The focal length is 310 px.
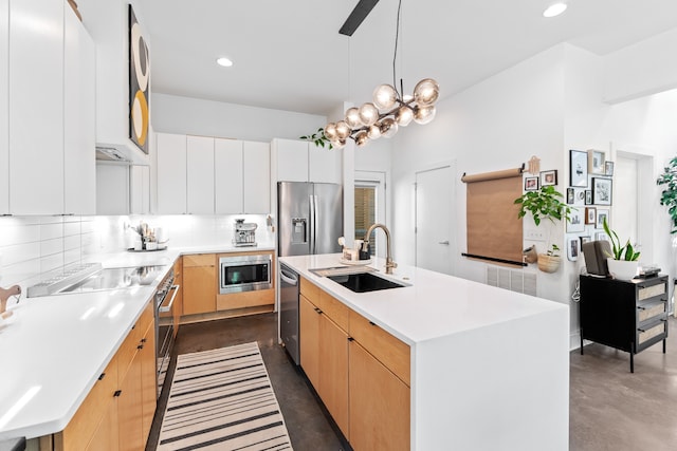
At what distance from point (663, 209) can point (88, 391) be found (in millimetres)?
5838

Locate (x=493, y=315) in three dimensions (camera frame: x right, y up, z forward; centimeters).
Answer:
(69, -40, 136)

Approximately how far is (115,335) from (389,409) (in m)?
1.13

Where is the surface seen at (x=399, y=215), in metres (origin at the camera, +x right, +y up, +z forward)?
(1.07, 0.17, 5.39)

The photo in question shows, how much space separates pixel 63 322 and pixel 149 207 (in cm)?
247

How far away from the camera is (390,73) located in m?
3.62

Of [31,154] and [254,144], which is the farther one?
[254,144]

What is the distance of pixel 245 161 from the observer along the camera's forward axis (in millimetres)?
4242

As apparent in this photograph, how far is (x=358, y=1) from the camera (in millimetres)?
2377

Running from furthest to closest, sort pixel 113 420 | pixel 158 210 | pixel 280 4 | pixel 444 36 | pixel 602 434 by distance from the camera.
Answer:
pixel 158 210 > pixel 444 36 > pixel 280 4 > pixel 602 434 > pixel 113 420

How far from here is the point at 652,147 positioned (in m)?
3.73

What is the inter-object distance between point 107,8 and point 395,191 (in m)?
4.41

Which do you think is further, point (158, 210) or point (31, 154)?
point (158, 210)

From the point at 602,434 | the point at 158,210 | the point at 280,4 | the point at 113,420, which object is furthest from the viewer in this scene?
the point at 158,210

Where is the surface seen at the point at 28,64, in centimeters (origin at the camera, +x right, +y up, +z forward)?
(-124, 64, 123)

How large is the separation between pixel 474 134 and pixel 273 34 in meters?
2.59

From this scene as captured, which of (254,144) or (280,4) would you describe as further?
(254,144)

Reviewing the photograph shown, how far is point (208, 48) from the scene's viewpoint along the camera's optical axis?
304cm

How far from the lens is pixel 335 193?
4398mm

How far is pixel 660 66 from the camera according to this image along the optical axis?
287 cm

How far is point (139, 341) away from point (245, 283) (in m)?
2.46

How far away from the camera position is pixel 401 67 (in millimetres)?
3475

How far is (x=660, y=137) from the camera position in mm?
3812
